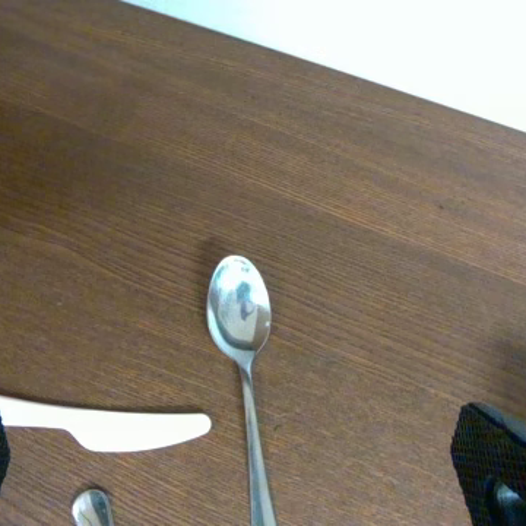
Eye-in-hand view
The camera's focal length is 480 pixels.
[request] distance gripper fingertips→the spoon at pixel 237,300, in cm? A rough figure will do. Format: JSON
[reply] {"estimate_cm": 20}
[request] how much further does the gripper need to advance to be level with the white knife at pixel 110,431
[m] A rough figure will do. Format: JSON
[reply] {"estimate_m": 0.13}
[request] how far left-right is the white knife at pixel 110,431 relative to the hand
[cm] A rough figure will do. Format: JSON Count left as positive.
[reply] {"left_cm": 7}
